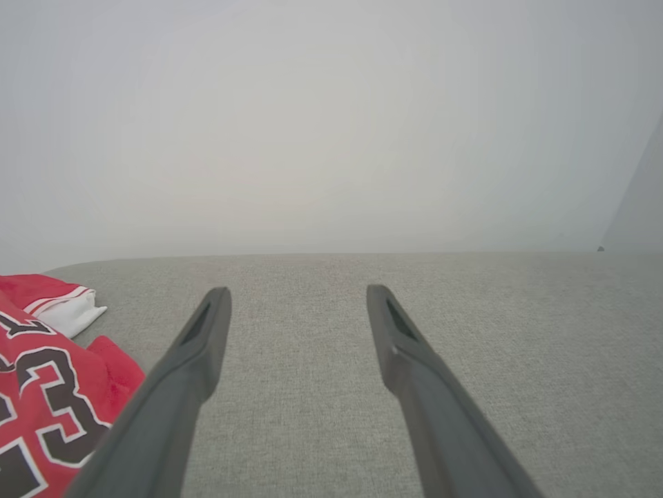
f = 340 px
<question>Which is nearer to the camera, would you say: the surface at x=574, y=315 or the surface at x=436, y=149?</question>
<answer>The surface at x=574, y=315</answer>
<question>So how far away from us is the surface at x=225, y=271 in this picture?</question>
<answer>40.6 cm</answer>
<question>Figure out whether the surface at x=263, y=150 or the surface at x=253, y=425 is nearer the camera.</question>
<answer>The surface at x=253, y=425</answer>
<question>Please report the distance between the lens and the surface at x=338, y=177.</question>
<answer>55.5 cm</answer>
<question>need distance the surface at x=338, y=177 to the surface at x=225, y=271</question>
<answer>24.8 cm</answer>
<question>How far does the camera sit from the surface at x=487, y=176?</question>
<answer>60.0 cm</answer>
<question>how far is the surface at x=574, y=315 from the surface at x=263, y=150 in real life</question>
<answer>43.5 cm</answer>
